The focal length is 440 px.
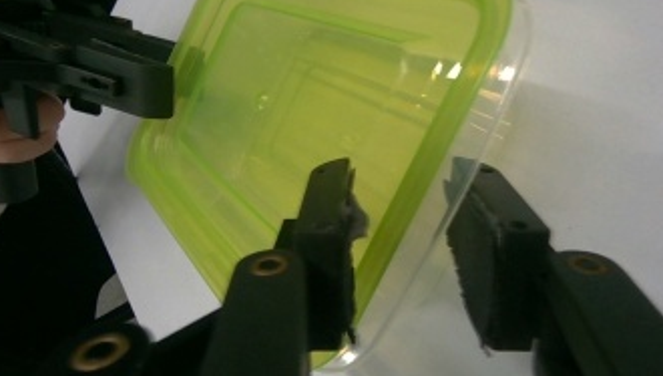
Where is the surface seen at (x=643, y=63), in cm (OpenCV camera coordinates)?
(8.7, -3.5, 11.3)

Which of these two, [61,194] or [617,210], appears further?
[61,194]

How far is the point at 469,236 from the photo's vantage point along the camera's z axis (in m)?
0.084

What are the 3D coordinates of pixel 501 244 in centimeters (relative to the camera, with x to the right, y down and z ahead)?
(2.8, 0.9, 6.9)

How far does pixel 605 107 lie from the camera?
0.117 metres

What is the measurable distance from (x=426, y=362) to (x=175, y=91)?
161 mm

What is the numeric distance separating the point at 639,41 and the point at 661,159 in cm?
3.5

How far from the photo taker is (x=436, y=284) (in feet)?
0.464

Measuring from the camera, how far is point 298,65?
0.190 meters

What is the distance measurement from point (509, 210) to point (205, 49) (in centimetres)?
17.3

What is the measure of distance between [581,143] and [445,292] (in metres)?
0.061

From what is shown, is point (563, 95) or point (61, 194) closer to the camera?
point (563, 95)

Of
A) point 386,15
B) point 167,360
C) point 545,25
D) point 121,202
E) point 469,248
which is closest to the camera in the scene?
point 167,360

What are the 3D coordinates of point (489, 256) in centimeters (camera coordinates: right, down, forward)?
(2.7, 1.2, 7.3)

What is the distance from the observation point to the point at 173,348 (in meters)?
0.063

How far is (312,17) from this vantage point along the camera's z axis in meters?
0.188

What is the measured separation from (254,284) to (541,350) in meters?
0.049

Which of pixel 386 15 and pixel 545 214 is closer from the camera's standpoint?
pixel 545 214

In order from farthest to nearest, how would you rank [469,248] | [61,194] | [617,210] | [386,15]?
[61,194]
[386,15]
[617,210]
[469,248]

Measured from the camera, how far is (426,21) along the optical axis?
149mm

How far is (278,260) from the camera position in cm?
7.2

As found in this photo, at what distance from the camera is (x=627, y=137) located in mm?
112
